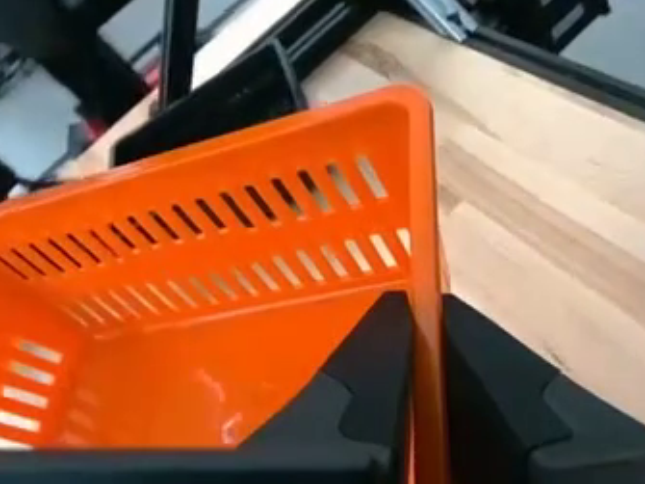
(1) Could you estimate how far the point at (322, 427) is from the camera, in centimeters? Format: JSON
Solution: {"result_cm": 6.3}
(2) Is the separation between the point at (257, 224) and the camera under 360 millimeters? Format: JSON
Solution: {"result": true}
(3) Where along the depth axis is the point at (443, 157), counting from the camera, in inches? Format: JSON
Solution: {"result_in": 15.6}
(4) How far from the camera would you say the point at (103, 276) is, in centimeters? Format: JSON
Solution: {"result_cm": 18.3}
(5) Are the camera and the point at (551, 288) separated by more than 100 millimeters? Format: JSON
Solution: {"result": true}
